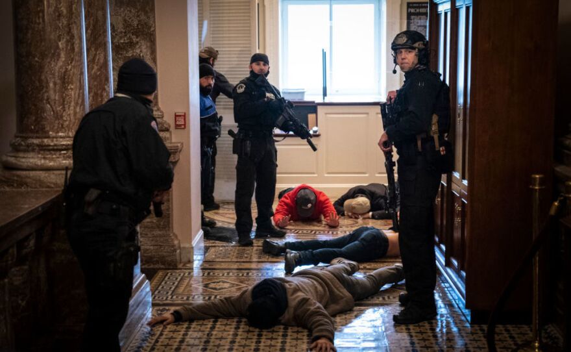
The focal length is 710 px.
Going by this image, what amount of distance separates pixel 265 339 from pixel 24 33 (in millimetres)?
2096

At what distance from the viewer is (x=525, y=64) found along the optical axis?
397 centimetres

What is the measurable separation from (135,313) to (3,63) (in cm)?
191

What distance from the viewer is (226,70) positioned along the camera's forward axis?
863 centimetres

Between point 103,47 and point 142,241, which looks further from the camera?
point 142,241

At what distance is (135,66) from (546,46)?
88.8 inches

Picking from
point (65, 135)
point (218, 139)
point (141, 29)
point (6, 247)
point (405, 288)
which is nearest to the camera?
point (6, 247)

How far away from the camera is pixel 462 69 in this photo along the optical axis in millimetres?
4504

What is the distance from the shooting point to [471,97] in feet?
13.2

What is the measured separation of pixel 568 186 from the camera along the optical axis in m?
3.09

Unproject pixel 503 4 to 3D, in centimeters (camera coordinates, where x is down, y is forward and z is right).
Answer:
(-95, 394, 121)

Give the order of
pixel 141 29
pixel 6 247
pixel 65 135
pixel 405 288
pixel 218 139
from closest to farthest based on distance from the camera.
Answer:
pixel 6 247 < pixel 65 135 < pixel 405 288 < pixel 141 29 < pixel 218 139

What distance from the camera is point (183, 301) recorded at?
188 inches

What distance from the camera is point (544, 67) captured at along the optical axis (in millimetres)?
3959

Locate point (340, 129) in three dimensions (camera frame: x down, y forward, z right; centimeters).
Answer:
(-59, 901, 70)

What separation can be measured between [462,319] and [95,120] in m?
2.53

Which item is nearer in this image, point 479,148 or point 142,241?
point 479,148

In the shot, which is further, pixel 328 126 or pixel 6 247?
pixel 328 126

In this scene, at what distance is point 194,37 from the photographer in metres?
5.84

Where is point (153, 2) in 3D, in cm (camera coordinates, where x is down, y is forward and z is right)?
(-135, 554, -103)

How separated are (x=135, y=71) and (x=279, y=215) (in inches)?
156

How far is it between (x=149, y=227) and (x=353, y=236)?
1.65 metres

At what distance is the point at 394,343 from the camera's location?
3959 mm
